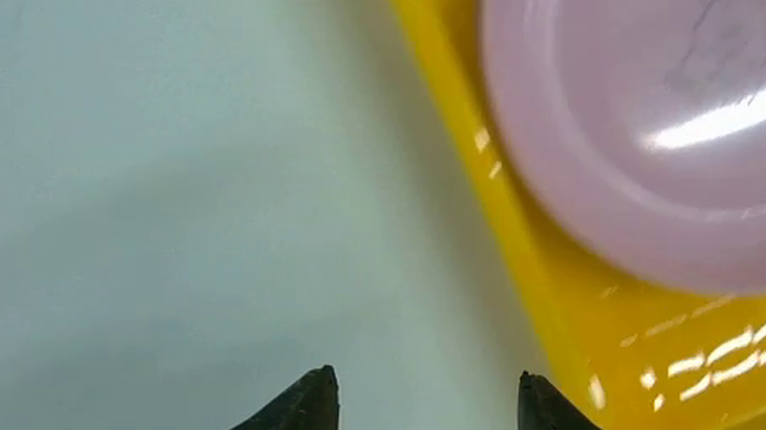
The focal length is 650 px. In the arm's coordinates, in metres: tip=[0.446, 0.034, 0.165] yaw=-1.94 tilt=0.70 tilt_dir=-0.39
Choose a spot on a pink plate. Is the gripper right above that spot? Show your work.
Pink plate: at (741, 92)
Spot straight below the gripper: (439, 291)
Error right in the picture ~ 0.121 m
Error up in the picture ~ 0.083 m
Picture right, in the arm's axes = (cos(yaw), sin(yaw)) = (cos(-1.94), sin(-1.94)) = (-0.361, -0.933)
Picture up, in the arm's axes = (-sin(yaw), cos(yaw)) = (0.933, -0.361)
Move = error right * picture right + error up * picture up = 0.121 * (-0.361, -0.933) + 0.083 * (0.933, -0.361) = (0.034, -0.143) m
Goal = tip + move = (0.446, 0.034) + (0.034, -0.143) = (0.480, -0.109) m
Distance to move = sqrt(0.034**2 + (-0.143)**2) = 0.147 m
Lined up (within 0.02 m)? 0.147 >= 0.02, so no
